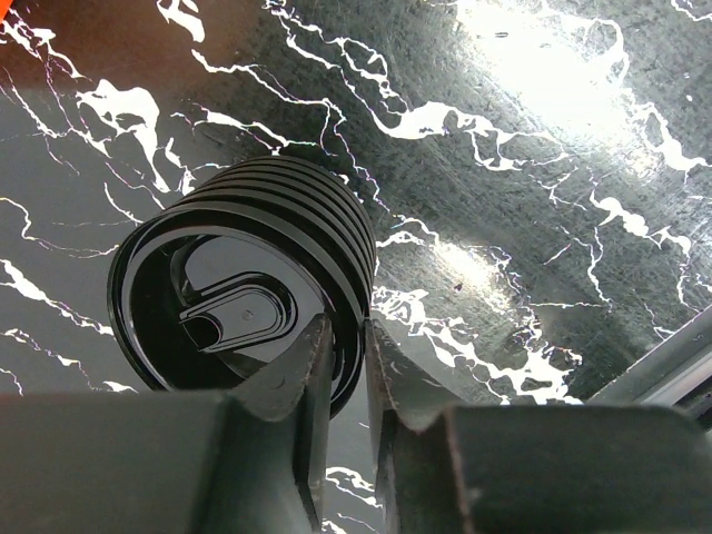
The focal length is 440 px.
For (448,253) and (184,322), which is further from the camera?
(448,253)

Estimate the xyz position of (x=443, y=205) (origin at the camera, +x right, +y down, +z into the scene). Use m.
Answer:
(0.042, -0.032, 0.212)

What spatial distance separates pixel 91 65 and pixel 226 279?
130 mm

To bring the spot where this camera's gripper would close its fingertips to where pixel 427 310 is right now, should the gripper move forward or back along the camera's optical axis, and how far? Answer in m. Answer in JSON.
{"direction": "forward", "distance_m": 0.086}

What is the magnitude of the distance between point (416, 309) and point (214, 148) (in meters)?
0.132

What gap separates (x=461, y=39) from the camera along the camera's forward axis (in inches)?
7.22

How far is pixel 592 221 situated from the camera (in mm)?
209

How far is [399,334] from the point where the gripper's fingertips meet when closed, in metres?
0.097

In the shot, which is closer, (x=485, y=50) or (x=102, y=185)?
(x=485, y=50)

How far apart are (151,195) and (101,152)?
31mm

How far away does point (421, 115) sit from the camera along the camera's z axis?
0.196 meters

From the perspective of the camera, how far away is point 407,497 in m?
0.065

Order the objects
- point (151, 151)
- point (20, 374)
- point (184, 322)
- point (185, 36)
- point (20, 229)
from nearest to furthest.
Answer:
point (184, 322) < point (185, 36) < point (151, 151) < point (20, 229) < point (20, 374)

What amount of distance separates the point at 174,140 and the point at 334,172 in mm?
80

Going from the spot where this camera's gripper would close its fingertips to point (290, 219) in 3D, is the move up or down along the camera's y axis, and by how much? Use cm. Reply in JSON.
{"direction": "up", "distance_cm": 3.6}

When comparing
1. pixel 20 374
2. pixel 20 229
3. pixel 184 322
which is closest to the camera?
pixel 184 322

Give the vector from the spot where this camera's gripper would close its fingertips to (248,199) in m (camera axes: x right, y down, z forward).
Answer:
(-0.033, -0.042, -0.009)

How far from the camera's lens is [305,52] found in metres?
0.190

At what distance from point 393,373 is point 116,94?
0.195 meters

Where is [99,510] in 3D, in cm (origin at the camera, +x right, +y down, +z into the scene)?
(-1.7, 1.6, 2.9)

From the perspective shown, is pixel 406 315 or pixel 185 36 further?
pixel 406 315

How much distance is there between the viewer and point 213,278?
16.0 centimetres

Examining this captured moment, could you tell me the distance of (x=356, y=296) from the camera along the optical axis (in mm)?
144

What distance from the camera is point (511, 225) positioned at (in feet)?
0.699

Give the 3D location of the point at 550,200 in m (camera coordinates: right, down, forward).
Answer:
(0.092, -0.034, 0.207)

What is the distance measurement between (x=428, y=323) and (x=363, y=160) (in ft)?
0.309

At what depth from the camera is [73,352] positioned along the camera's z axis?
265 millimetres
